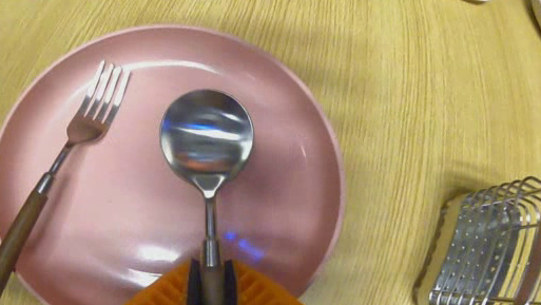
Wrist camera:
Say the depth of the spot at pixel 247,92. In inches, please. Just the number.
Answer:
8.8
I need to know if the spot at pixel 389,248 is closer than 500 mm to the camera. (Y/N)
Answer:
Y
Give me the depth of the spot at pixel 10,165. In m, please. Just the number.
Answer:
0.170
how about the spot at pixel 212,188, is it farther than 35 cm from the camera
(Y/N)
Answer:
N
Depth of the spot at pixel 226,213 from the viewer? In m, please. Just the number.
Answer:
0.202
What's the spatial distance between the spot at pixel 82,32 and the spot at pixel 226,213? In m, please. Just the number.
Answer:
0.196
